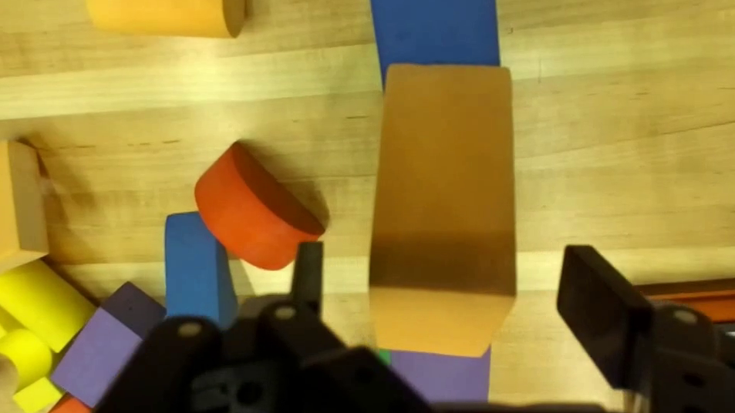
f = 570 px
Checking: how far is the point at <301, 287> from my camera right now? Reply in plain English.
Answer:
Approximately 0.133 meters.
how much further is the point at <72, 105> than the point at <308, 260> from the cam
Reply in plain English.
Answer:
The gap is 0.202 meters.
how much further is the point at <730, 233> than the point at <460, 189> from the cam
Reply in plain English.
Answer:
0.185 meters farther.
Please verify whether the lens is less than 0.6 meters from the point at <134, 139>. Return a boolean.
Answer:
true
